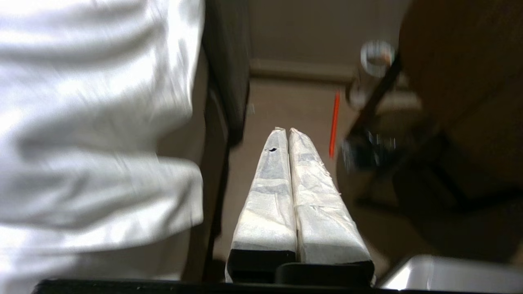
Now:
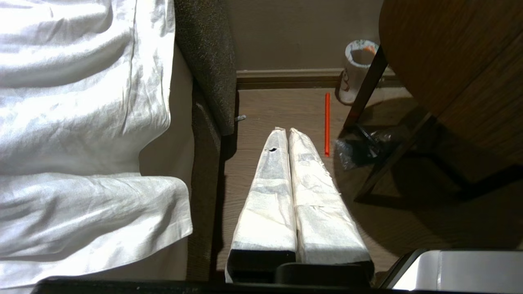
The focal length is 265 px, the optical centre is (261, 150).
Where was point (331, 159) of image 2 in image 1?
[335, 160]
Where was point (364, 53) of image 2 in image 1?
[378, 59]
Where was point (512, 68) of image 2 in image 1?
out of view
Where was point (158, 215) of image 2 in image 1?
[173, 199]
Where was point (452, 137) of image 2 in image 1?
[456, 151]
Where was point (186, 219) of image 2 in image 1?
[198, 206]
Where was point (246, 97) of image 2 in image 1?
[257, 89]
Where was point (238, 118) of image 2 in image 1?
[247, 110]
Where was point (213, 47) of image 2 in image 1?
[232, 40]
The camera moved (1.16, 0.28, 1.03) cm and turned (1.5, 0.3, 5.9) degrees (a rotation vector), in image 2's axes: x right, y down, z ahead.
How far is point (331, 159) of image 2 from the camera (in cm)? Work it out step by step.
Match in image 1: (335, 160)
Lens distortion: small
Corrected for the turn = (335, 160) rotated by (-1.5, -0.3, -5.9) degrees = (335, 159)
Shift in x = 335 − 331 = 4 px, too small to triangulate
Estimated depth ≈ 77.3 cm
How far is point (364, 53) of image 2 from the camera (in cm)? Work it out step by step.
Match in image 1: (378, 59)
Lens distortion: small
Corrected for the turn = (378, 59) rotated by (-1.5, -0.3, -5.9) degrees = (366, 56)
Shift in y = 56 − 53 = 3 px, too small to triangulate
Estimated depth ≈ 72.0 cm
